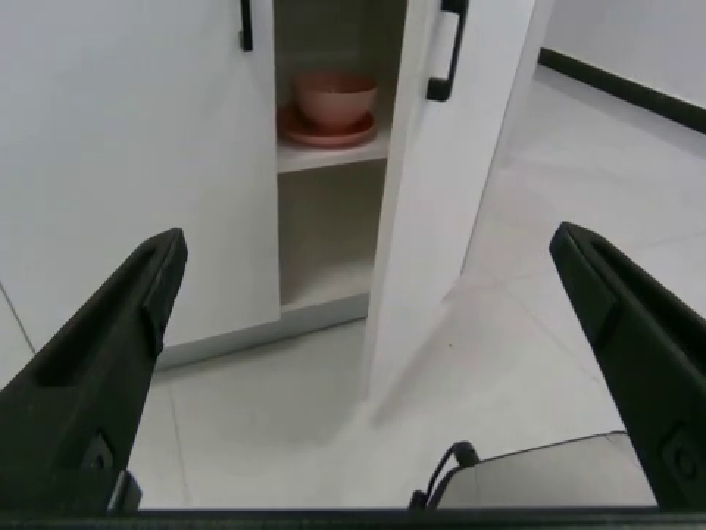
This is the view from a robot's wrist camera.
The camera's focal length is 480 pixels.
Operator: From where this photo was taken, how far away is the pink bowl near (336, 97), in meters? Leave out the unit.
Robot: 0.743
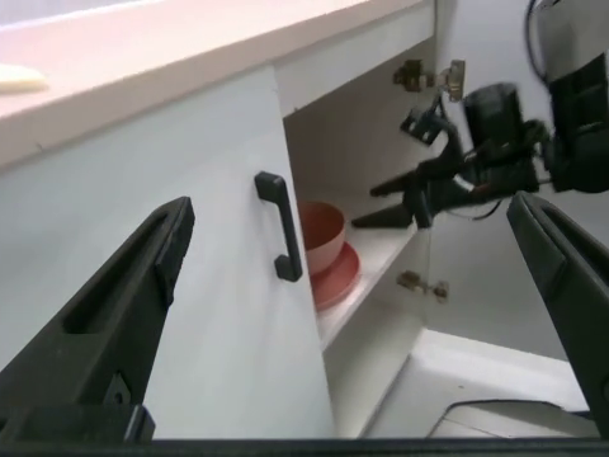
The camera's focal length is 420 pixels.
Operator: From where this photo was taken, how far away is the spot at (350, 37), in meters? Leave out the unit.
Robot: 0.355
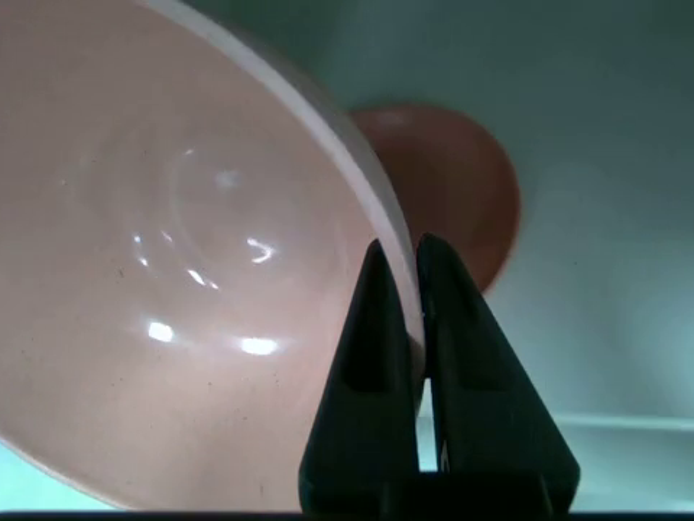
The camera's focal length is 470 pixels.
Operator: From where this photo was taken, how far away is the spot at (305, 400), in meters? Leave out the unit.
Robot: 0.147
